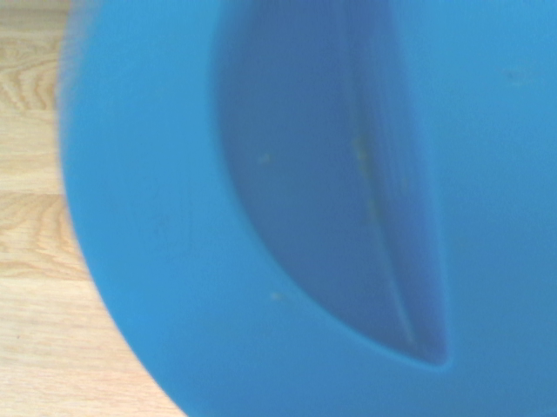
In this picture, how far from the camera is the surface at column 19, row 165?
A. 67.8 cm
B. 32.1 cm
B. 32.1 cm

How far is the surface at column 89, row 365 from me, looking through this camera?
A. 31.3 cm
B. 17.3 cm
A. 31.3 cm

If I drew a straight line from the surface at column 89, row 365 to the surface at column 19, row 165, how long would it be?
A. 12.7 cm
B. 19.0 cm
C. 28.5 cm
A. 12.7 cm

Tell me how far into the scene the surface at column 87, row 373 sits, measured from the camera.
A. 15.1 cm
B. 31.3 cm
B. 31.3 cm

What's the depth of the surface at column 63, row 260 in this frame?
A. 112.7 cm
B. 59.8 cm
C. 31.7 cm
C. 31.7 cm

Depth reading at the surface at column 110, row 385?
A. 31.3 cm
B. 20.2 cm
A. 31.3 cm

What's the distance from my viewpoint to the surface at column 79, row 295?
A. 56.4 cm
B. 31.6 cm
B. 31.6 cm

How far does the surface at column 87, row 373 sit from the surface at column 114, row 367? I need it in cm.
1.6 cm

